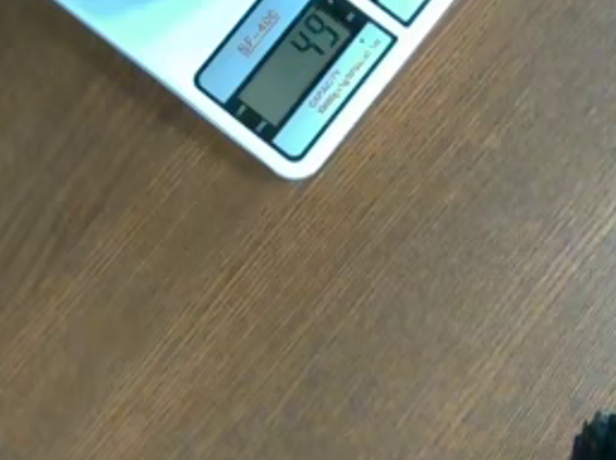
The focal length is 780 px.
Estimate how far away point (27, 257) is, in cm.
33.6
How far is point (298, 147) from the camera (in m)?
0.32
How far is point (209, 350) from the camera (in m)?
0.32
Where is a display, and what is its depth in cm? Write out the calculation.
Pixel: (319, 37)
Edges: (258, 111), (335, 16)
Size in the image = sqrt((335 - 258)^2 + (111 - 16)^2) = 122 px
True size ≈ 5.1 cm
Depth = focal length * true size / size in the image = 780 * 5.1 / 122 = 32.6 cm
